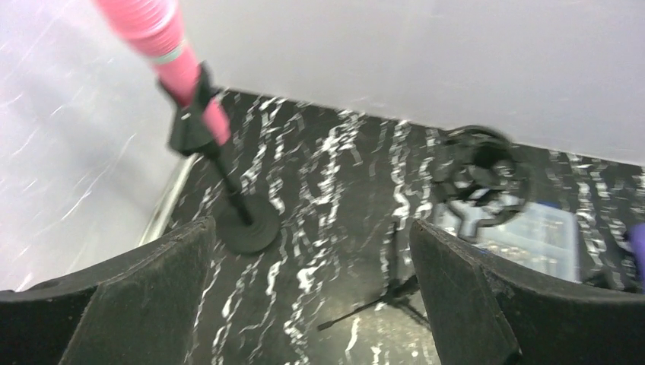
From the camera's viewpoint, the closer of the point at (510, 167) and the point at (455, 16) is the point at (510, 167).
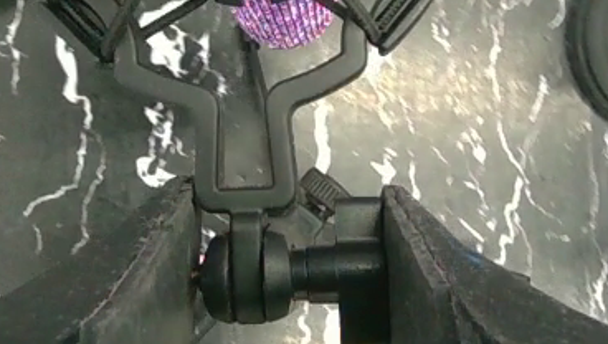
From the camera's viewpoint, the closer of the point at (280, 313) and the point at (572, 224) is the point at (280, 313).
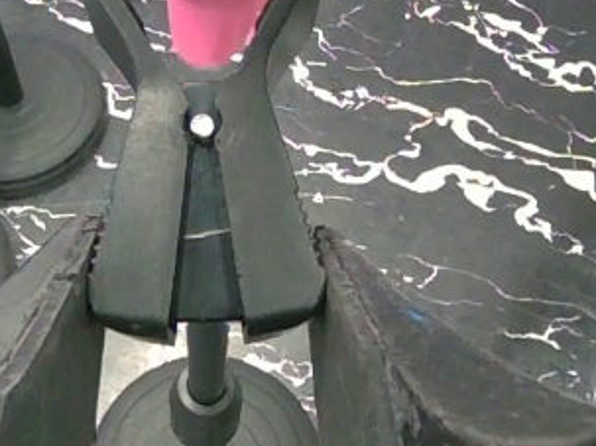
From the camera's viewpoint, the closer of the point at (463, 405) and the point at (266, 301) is the point at (463, 405).
